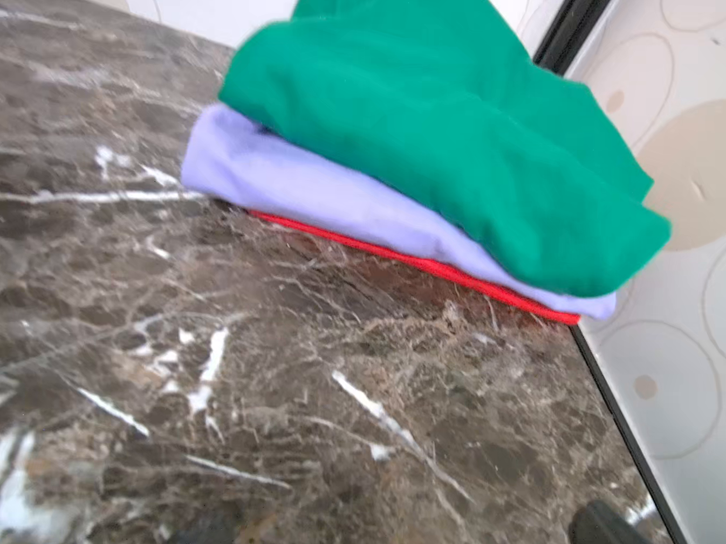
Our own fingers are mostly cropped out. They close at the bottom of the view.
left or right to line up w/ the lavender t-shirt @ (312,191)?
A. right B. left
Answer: B. left
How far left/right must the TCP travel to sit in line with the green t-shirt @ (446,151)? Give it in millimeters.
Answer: 20 mm to the right
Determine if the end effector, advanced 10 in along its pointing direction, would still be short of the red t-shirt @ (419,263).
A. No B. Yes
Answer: A. No
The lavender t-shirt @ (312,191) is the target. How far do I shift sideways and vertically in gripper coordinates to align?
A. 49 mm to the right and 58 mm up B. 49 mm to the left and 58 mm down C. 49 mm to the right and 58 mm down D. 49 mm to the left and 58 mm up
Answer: D. 49 mm to the left and 58 mm up
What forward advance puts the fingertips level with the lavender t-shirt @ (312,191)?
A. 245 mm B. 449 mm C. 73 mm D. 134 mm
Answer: D. 134 mm
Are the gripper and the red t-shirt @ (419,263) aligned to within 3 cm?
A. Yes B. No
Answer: A. Yes
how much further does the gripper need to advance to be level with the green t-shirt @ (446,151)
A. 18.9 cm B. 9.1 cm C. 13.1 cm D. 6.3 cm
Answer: C. 13.1 cm
